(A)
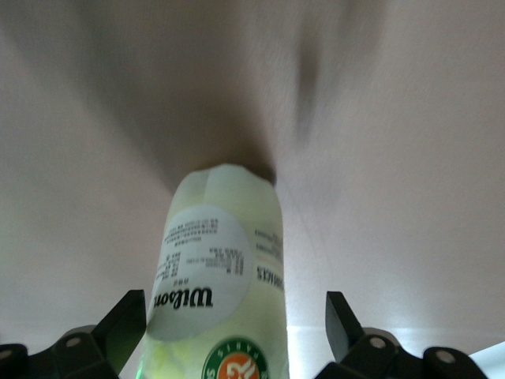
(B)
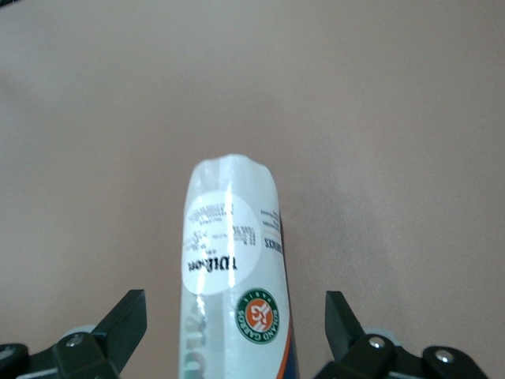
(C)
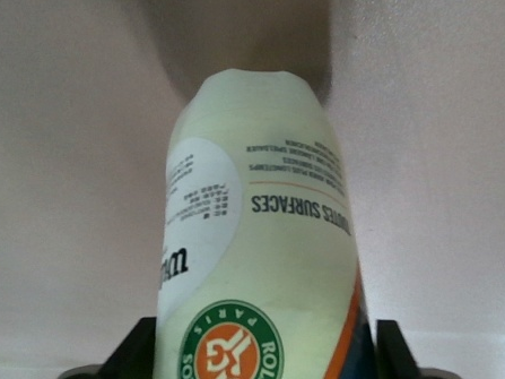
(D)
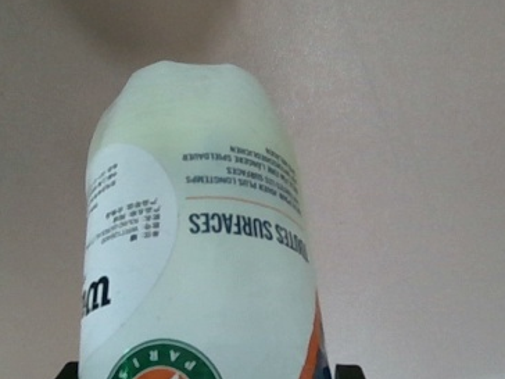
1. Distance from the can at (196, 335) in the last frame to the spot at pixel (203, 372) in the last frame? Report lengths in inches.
The can at (196, 335) in the last frame lies at a distance from the spot at pixel (203, 372) in the last frame of about 0.3 inches.
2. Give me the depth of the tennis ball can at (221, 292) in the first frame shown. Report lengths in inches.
Looking through the camera, the tennis ball can at (221, 292) in the first frame shown is about 5.3 inches away.
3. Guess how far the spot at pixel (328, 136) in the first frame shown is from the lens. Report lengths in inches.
The distance from the camera to the spot at pixel (328, 136) in the first frame shown is 6.9 inches.
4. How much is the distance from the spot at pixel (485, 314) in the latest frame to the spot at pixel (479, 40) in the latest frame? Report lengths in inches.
The spot at pixel (479, 40) in the latest frame lies at a distance from the spot at pixel (485, 314) in the latest frame of about 9.0 inches.
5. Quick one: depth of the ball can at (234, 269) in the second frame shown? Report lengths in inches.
From the lens, the ball can at (234, 269) in the second frame shown is about 6.1 inches away.
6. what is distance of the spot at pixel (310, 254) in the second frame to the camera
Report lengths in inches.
The z-distance from the camera to the spot at pixel (310, 254) in the second frame is 9.7 inches.
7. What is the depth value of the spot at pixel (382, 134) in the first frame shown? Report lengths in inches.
The spot at pixel (382, 134) in the first frame shown is at a depth of 6.7 inches.
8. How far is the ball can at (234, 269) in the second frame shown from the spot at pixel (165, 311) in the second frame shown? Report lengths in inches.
The distance of the ball can at (234, 269) in the second frame shown from the spot at pixel (165, 311) in the second frame shown is about 5.3 inches.
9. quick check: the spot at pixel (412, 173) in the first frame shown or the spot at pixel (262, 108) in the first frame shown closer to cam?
The spot at pixel (412, 173) in the first frame shown and the spot at pixel (262, 108) in the first frame shown differ in depth, and the closer of them is the spot at pixel (262, 108) in the first frame shown.
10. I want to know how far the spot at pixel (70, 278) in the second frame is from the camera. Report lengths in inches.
The spot at pixel (70, 278) in the second frame appears at a camera distance of 11.6 inches.
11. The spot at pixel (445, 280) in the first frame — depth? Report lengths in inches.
The spot at pixel (445, 280) in the first frame has a depth from the camera of 12.8 inches.
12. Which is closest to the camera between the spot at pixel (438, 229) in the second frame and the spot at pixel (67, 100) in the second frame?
When the spot at pixel (438, 229) in the second frame and the spot at pixel (67, 100) in the second frame are compared by distance to the camera, the closer is the spot at pixel (438, 229) in the second frame.
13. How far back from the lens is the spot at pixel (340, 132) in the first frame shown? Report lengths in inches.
In camera coordinates, the spot at pixel (340, 132) in the first frame shown has a depth of 6.7 inches.
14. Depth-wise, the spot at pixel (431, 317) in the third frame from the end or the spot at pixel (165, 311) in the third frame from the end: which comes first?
Between the spot at pixel (431, 317) in the third frame from the end and the spot at pixel (165, 311) in the third frame from the end, the one closer to the camera is the spot at pixel (431, 317) in the third frame from the end.
